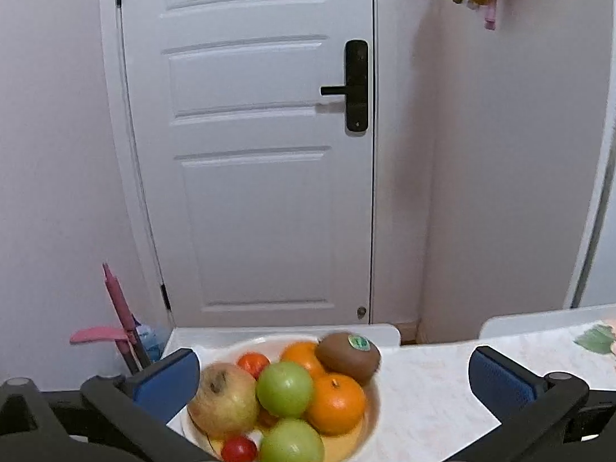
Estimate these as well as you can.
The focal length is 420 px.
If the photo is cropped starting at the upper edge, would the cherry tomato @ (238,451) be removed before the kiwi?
no
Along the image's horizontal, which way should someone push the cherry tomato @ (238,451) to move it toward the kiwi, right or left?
right
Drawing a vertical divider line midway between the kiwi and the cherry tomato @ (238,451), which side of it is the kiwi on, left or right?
right
